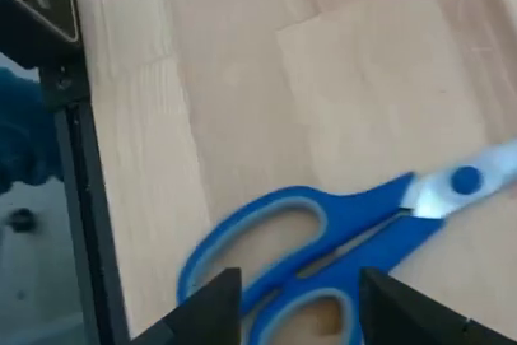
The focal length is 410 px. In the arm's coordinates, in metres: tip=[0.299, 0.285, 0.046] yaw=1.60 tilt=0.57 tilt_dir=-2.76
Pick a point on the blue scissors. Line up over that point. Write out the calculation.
Blue scissors: pixel (361, 256)
Spot straight below the gripper: (313, 282)
Error right in the image: about 0.017 m
Error up in the image: about 0.008 m
Image right, in the arm's axes = (cos(yaw), sin(yaw)) = (cos(1.60), sin(1.60)) = (-0.029, 1.000)
Image up, in the arm's axes = (-sin(yaw), cos(yaw)) = (-1.000, -0.029)
Move = error right * image right + error up * image up = 0.017 * (-0.029, 1.000) + 0.008 * (-1.000, -0.029) = (-0.008, 0.017) m
Target = tip + move = (0.299, 0.285) + (-0.008, 0.017) = (0.291, 0.302) m
Length of the move = sqrt((-0.008)^2 + 0.017^2) = 0.019 m
Lined up before moving (within 0.02 m)? 0.019 < 0.02, so yes
